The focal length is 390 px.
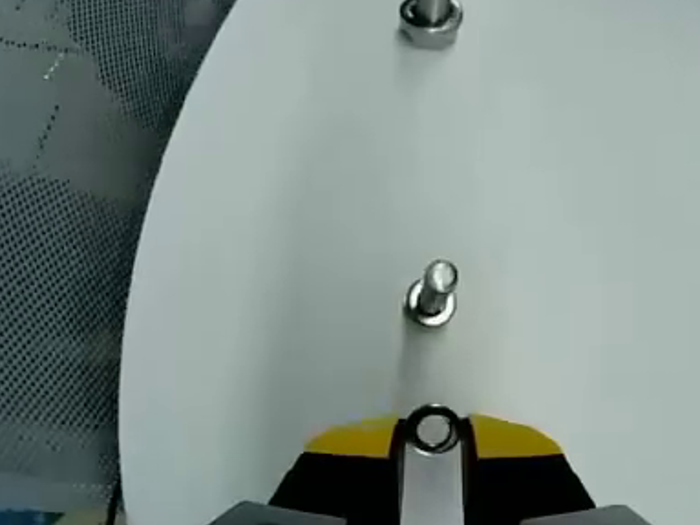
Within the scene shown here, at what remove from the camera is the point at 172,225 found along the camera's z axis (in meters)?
0.19

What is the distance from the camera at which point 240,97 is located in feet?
0.68

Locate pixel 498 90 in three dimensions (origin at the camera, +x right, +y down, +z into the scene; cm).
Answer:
(7.9, -9.5, 18.6)

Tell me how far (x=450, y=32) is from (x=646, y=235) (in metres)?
0.16

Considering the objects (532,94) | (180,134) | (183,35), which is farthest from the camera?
(183,35)

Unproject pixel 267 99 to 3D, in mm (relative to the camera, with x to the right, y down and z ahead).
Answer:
(-49, -91, 202)

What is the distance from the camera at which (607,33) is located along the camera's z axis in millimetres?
189

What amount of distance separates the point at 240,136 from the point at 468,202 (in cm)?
12.6

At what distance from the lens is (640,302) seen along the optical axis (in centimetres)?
14.9

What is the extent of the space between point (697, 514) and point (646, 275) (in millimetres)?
151

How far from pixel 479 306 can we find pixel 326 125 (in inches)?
4.67

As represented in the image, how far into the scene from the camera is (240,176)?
0.19 m

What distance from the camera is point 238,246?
0.601 feet

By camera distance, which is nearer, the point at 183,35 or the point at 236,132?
the point at 236,132

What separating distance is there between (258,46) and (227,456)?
0.763ft

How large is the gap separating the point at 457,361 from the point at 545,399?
0.146 feet

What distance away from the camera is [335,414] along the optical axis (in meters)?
0.16

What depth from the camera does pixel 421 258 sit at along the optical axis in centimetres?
17.0

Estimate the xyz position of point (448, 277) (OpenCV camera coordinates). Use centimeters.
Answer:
(2.7, 0.4, 10.5)

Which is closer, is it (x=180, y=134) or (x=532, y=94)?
(x=532, y=94)

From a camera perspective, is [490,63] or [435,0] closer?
[435,0]

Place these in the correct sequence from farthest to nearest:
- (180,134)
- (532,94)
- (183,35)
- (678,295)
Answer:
(183,35) > (180,134) > (532,94) > (678,295)

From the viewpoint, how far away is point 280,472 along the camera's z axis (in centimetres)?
15.6
